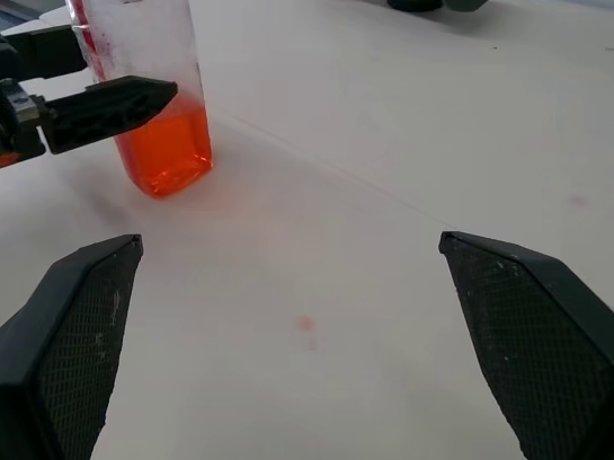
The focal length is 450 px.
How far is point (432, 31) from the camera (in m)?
0.446
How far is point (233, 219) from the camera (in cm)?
26.9
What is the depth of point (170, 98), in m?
0.247
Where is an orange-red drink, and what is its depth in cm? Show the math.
Location: (163, 150)
Opposite edges: (130, 177), (206, 124)
Size in the image = √((206 - 130)² + (177 - 124)²) = 93 px
Real size ≈ 6.0 cm
Depth = focal length × real size / size in the image = 450 × 6.0 / 93 = 29.0 cm
